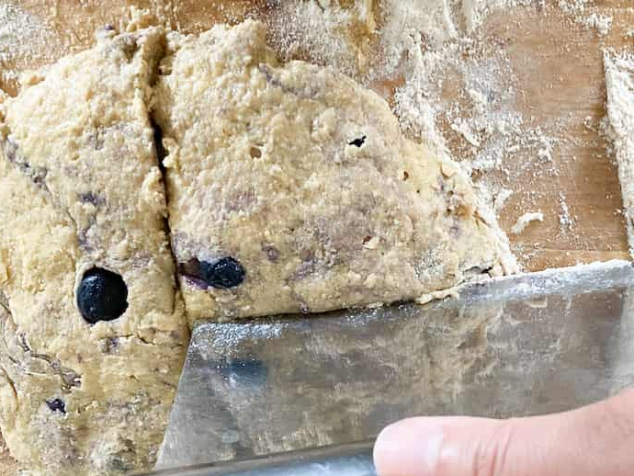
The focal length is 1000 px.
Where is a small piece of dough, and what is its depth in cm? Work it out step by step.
Position in the image: (305, 187)
Endpoints: (156, 104), (506, 272)
Span in pixels = sqrt((506 - 156)**2 + (272 - 104)**2) = 388 px
True span ~ 11.7 cm
Depth = focal length * true span / span in pixels = 1000 * 11.7 / 388 = 30.2 cm
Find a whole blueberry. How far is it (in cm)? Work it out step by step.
Position in the image: (102, 295)
Endpoints: (96, 322), (105, 269)
Span in pixels = sqrt((105 - 96)**2 + (322 - 269)**2) = 54 px
True span ~ 1.6 cm
Depth = focal length * true span / span in pixels = 1000 * 1.6 / 54 = 29.6 cm
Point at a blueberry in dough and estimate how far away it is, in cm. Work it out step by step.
Position in the image: (214, 272)
Endpoints: (180, 270), (245, 274)
Span in pixels = sqrt((245 - 180)**2 + (274 - 270)**2) = 65 px
True span ~ 2.0 cm
Depth = focal length * true span / span in pixels = 1000 * 2.0 / 65 = 30.8 cm
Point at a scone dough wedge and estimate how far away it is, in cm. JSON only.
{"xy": [73, 271], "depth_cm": 30.3}
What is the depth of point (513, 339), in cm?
29.6
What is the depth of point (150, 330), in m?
0.303
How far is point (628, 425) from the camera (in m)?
0.222
